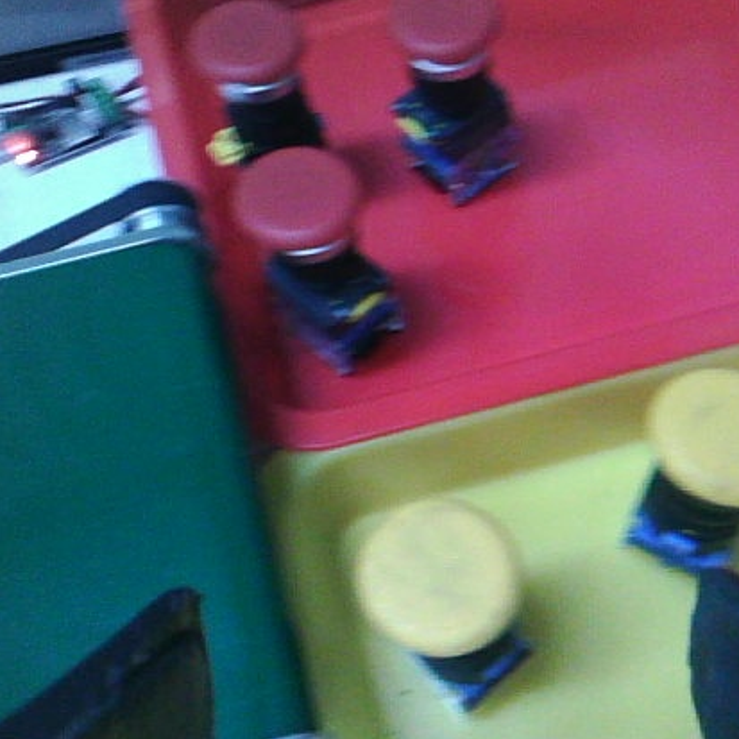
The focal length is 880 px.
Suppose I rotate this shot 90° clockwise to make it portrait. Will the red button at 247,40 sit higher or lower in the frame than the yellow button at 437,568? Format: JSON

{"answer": "higher"}

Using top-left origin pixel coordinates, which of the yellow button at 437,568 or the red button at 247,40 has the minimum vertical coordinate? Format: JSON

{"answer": "the red button"}

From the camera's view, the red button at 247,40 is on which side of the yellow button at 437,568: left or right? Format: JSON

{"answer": "left"}

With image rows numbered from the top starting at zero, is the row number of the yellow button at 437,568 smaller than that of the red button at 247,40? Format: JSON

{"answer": "no"}

